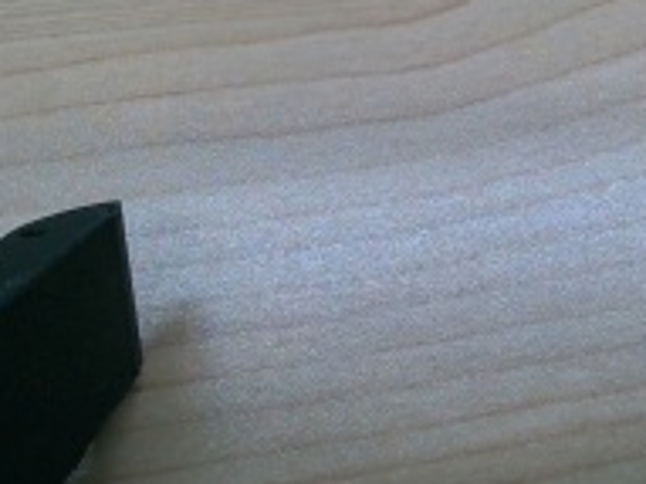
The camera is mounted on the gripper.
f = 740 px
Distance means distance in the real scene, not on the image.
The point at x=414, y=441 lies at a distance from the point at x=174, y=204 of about 6.2 centimeters.
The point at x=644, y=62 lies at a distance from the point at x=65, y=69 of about 12.1 centimeters.
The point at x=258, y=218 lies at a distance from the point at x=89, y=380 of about 5.7 centimeters.
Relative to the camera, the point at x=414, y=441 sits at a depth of 12.2 centimeters.
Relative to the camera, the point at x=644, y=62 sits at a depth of 14.8 centimeters.
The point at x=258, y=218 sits 14.0 centimeters from the camera.
